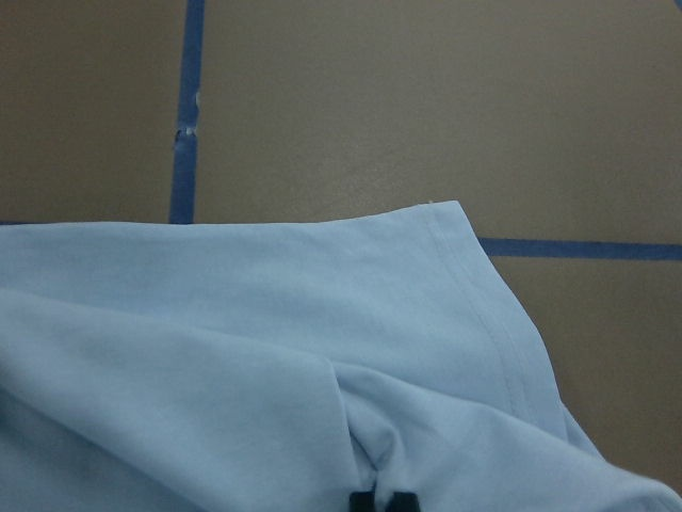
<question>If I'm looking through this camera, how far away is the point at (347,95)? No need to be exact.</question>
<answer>About 28 centimeters.</answer>
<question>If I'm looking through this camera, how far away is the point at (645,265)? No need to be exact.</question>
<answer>About 25 centimeters.</answer>
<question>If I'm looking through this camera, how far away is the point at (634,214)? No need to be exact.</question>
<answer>About 27 centimeters.</answer>
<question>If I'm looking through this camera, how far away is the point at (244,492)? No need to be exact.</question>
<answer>About 15 centimeters.</answer>
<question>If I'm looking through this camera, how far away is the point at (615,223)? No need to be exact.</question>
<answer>About 27 centimeters.</answer>
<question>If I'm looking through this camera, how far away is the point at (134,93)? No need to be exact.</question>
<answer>About 24 centimeters.</answer>
